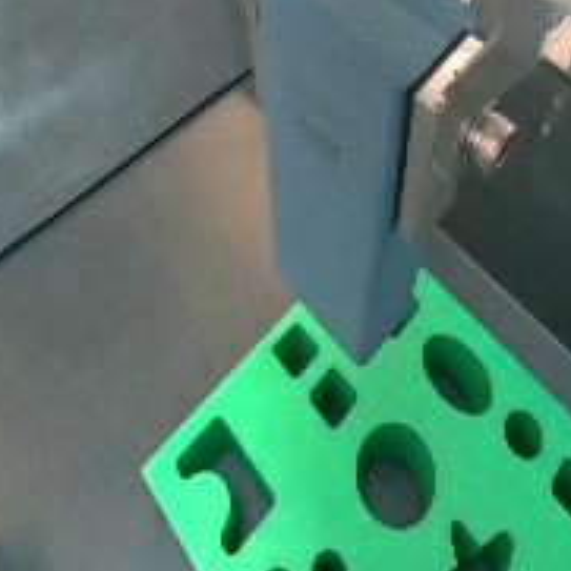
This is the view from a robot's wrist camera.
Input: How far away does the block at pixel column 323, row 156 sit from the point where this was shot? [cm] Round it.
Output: 14cm
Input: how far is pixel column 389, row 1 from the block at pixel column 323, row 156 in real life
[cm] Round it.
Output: 4cm
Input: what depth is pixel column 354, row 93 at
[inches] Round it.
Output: 4in
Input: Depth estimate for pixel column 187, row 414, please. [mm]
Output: 402mm
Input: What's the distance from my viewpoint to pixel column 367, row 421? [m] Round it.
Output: 0.34m
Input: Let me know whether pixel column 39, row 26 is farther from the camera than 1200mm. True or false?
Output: False
